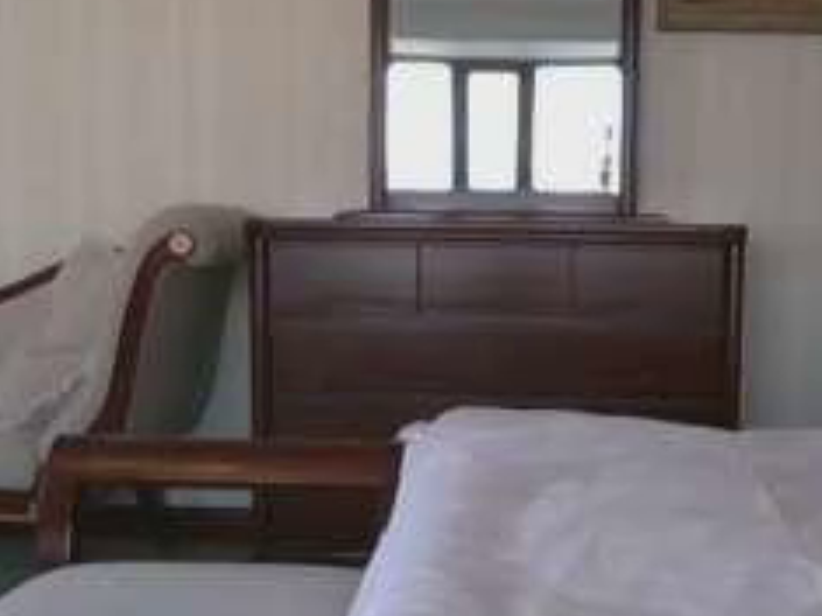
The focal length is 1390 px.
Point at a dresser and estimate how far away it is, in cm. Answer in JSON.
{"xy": [393, 320], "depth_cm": 323.4}
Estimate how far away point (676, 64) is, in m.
3.624
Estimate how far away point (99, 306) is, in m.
3.131
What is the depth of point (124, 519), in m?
3.577
